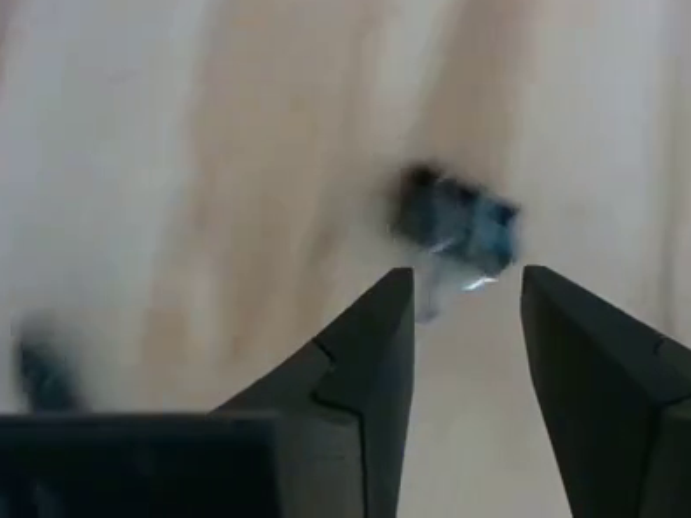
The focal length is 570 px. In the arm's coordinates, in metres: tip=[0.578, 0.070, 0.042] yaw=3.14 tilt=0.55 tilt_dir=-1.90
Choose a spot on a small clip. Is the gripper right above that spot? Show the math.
Small clip: pixel (455, 221)
Going straight down, the gripper lands at: (429, 297)
Error right in the image ≈ 0.005 m
Error up in the image ≈ 0.020 m
Image right, in the arm's axes = (cos(yaw), sin(yaw)) = (cos(3.14), sin(3.14)) = (-1.000, 0.002)
Image up, in the arm's axes = (-sin(yaw), cos(yaw)) = (-0.002, -1.000)
Move = error right × image right + error up × image up = 0.005 × (-1.000, 0.002) + 0.020 × (-0.002, -1.000) = (-0.005, -0.020) m
Target = tip + move = (0.578, 0.070) + (-0.005, -0.020) = (0.573, 0.050) m
Length of the move = √((-0.005)² + (-0.020)²) = 0.021 m
Lined up (within 0.02 m)? 0.021 ≥ 0.02, so no
